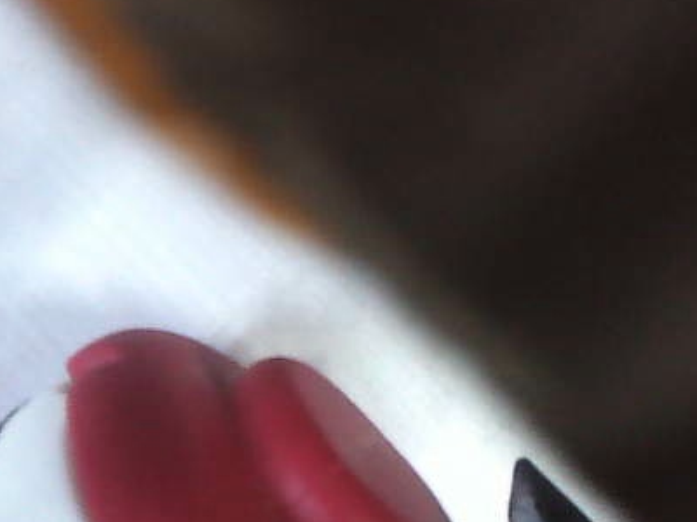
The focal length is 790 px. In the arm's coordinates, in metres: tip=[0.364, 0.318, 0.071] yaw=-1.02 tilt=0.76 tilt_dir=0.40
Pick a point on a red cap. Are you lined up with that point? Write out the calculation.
Red cap: pixel (239, 472)
Where the gripper would land if lowered vertically: (207, 474)
Error right in the image ≈ 0.004 m
Error up in the image ≈ 0.000 m
Image right, in the arm's axes = (cos(yaw), sin(yaw)) = (cos(-1.02), sin(-1.02)) = (0.523, -0.852)
Image up, in the arm's axes = (-sin(yaw), cos(yaw)) = (0.852, 0.523)
Move = error right × image right + error up × image up = 0.004 × (0.523, -0.852) + 0.000 × (0.852, 0.523) = (0.002, -0.003) m
New position = tip + move = (0.364, 0.318) + (0.002, -0.003) = (0.366, 0.315) m
Length of the move = √(0.002² + (-0.003)²) = 0.004 m
Lined up (within 0.02 m)? 0.004 < 0.02, so yes
